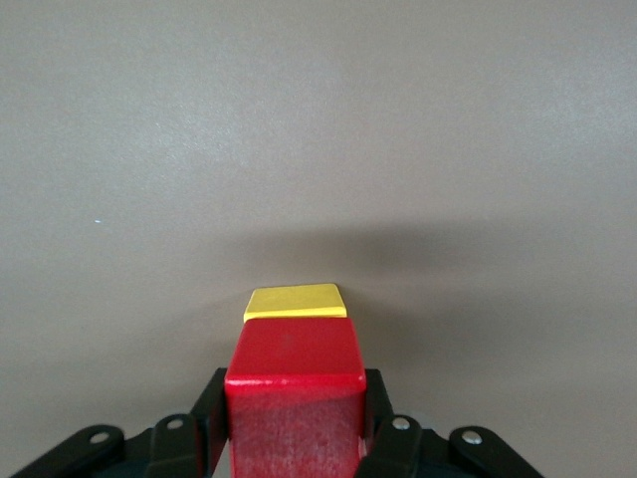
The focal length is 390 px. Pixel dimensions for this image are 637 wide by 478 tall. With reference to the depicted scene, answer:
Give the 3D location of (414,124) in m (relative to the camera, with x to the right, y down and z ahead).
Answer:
(0.054, -0.068, 0.223)

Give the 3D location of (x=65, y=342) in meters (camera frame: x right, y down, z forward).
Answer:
(-0.153, 0.059, 0.228)

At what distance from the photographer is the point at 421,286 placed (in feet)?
0.778

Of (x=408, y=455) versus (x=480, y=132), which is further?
(x=480, y=132)

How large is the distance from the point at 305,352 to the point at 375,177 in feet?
0.386

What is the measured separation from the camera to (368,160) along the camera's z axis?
0.735 ft

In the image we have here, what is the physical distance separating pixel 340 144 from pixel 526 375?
191mm

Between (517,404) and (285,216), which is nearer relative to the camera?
(285,216)

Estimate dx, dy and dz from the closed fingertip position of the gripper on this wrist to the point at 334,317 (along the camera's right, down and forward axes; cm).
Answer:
(1.7, -2.6, 2.4)

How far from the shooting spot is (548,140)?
0.229 metres

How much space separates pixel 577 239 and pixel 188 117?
0.805 feet

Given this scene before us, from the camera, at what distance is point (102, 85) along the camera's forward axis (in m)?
0.209

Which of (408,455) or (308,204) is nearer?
(408,455)

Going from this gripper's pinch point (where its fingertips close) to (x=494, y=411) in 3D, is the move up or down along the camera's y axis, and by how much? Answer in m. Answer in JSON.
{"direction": "down", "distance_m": 0.049}

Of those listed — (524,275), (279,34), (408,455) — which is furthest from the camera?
(524,275)

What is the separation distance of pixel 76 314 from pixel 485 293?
0.248 meters

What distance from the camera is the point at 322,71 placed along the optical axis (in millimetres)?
215

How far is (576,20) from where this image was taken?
0.722ft

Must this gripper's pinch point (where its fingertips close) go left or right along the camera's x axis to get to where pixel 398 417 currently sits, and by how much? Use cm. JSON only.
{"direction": "right", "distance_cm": 3.4}

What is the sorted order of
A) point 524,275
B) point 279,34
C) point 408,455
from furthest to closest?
point 524,275, point 279,34, point 408,455

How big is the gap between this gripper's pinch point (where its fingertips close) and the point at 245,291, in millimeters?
82

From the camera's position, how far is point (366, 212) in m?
0.228

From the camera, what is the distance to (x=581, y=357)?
0.823 ft

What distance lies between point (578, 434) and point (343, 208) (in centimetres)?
22.3

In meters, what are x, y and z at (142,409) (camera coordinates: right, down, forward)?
(-0.111, 0.103, 0.237)

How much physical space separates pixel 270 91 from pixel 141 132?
7.5 cm

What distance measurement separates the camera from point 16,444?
235 millimetres
